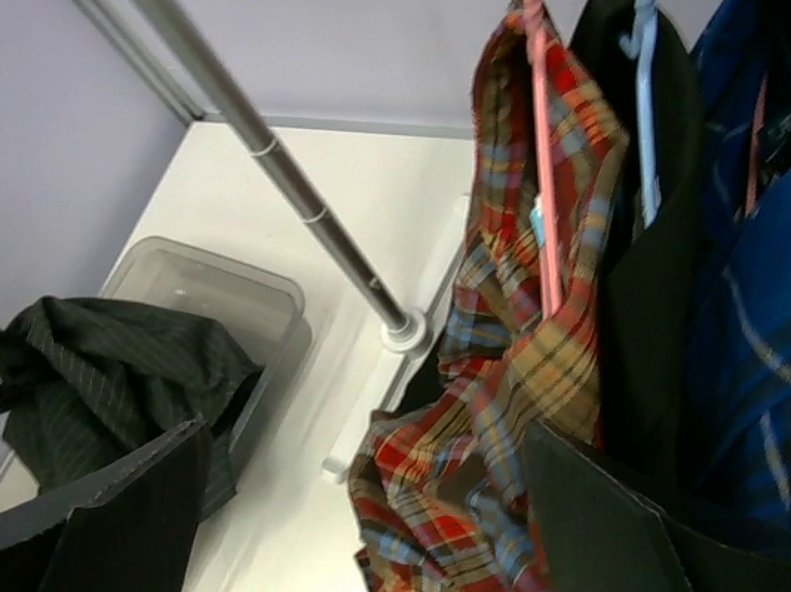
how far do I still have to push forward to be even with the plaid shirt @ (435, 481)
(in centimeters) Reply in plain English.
The approach-axis offset between the TCP and the plaid shirt @ (435, 481) is 10.3 cm.
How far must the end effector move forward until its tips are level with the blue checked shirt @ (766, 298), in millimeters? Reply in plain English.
Only counting the approach direction, the blue checked shirt @ (766, 298) is forward of the fingertip plane by 41 mm.
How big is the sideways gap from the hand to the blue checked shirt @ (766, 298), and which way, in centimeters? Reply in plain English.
The side offset from the fingertips to the blue checked shirt @ (766, 298) works out to 12.0 cm right.
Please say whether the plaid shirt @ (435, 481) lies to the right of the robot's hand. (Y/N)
Y
